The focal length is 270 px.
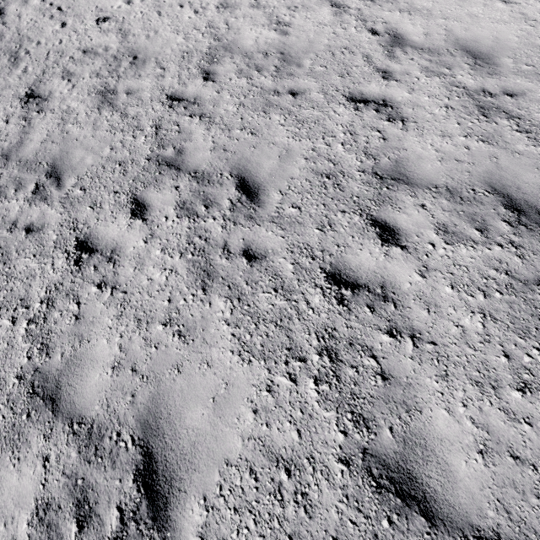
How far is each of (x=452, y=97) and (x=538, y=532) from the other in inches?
253

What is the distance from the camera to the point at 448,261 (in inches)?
142

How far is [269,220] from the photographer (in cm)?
430

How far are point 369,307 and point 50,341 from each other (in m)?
4.34

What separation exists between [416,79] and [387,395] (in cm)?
621

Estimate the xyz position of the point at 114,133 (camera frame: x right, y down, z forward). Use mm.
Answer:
(-3453, -3022, 5988)

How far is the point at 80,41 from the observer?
8133 millimetres

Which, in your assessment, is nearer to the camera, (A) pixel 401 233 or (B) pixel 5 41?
(A) pixel 401 233

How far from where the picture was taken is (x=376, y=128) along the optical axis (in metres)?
5.09

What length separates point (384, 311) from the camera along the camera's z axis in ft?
11.1

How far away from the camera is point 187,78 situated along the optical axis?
6.65 metres

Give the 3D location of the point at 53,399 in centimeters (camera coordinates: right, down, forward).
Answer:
(-267, 160, 333)

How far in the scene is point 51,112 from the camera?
665 centimetres

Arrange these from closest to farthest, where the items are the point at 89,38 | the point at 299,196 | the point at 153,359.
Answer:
1. the point at 153,359
2. the point at 299,196
3. the point at 89,38

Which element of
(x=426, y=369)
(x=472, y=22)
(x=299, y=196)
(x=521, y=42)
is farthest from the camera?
(x=472, y=22)

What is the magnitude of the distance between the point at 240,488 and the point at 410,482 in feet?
5.35

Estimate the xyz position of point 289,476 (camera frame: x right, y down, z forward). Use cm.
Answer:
(20, 205, 268)

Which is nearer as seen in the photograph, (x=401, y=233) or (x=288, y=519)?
(x=288, y=519)

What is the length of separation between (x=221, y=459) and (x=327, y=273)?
2.50 meters

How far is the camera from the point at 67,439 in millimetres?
3090

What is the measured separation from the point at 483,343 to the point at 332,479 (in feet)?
7.30

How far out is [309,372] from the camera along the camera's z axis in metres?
3.13

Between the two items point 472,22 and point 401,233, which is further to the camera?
point 472,22
